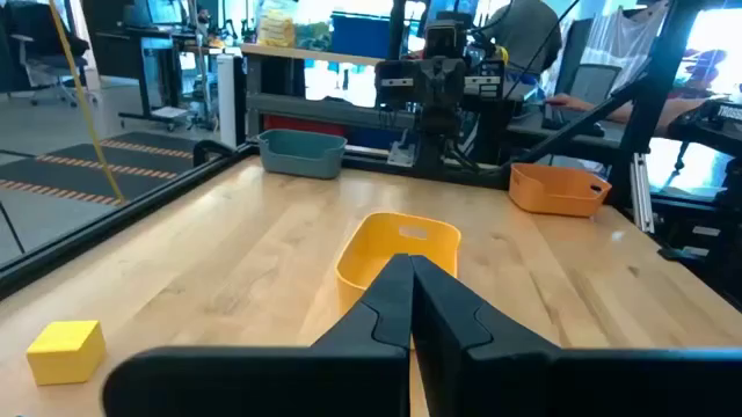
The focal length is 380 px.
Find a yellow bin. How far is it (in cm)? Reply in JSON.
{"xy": [392, 233], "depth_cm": 42.6}
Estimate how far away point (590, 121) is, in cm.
67.2
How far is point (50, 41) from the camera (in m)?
4.365
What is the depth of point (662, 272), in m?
0.486
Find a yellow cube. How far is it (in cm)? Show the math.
Pixel: (65, 352)
Opposite edges: (64, 321), (68, 382)
Size in the image = √((68 - 64)² + (382 - 321)²) = 61 px
Actual size ≈ 4.1 cm
Depth = focal length × actual size / size in the image = 380 × 4.1 / 61 = 25.5 cm
